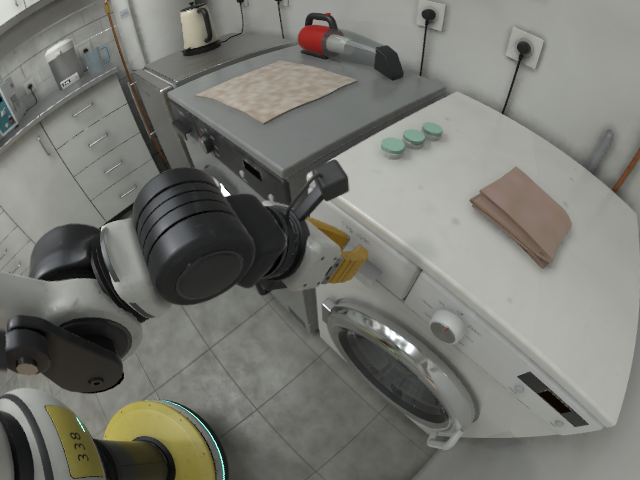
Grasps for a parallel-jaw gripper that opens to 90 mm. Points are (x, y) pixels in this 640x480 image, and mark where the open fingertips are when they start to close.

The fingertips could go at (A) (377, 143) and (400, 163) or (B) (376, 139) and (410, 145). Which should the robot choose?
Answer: A

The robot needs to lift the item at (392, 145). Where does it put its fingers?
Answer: [[374, 148], [409, 155]]

